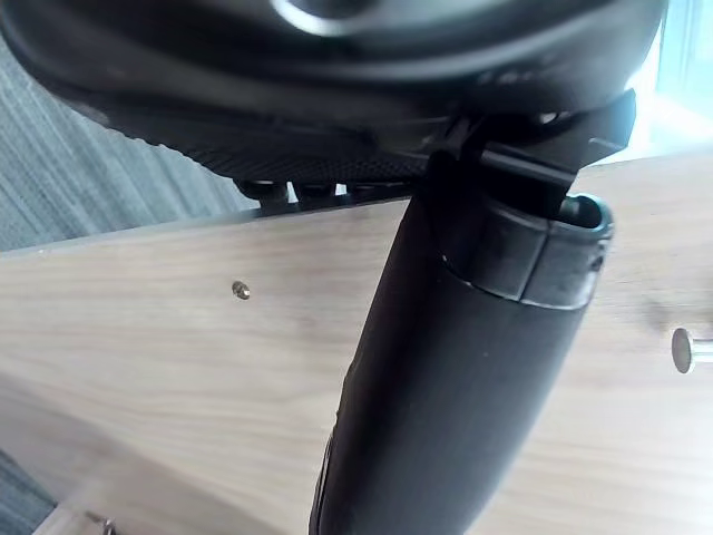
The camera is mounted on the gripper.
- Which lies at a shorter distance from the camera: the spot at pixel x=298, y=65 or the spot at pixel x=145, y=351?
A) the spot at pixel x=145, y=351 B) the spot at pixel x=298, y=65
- B
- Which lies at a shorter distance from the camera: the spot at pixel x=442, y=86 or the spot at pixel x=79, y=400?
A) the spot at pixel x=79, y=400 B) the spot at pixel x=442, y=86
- B
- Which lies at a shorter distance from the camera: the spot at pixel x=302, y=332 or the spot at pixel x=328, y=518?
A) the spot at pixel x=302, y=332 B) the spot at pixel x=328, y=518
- B
